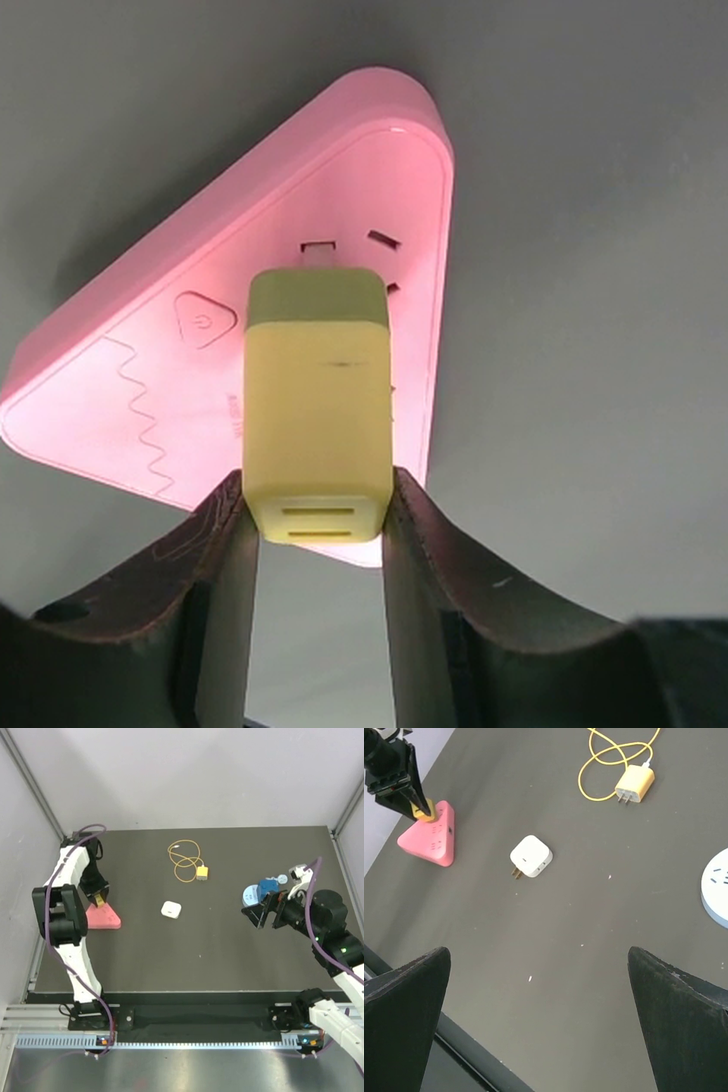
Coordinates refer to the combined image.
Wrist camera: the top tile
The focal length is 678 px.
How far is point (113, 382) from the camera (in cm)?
16.4
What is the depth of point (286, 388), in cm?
12.7
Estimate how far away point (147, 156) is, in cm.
17.1
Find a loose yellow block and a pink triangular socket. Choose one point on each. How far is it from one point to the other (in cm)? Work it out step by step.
Loose yellow block: pixel (315, 403), depth ≈ 12.6 cm
Pink triangular socket: pixel (125, 387), depth ≈ 16.6 cm
Gap across the image ≈ 4.7 cm
Depth gap = 16.6 - 12.6 = 4.0 cm
Distance = √(gap across the image² + depth gap²) = √(4.7² + 4.0²) = 6.2 cm
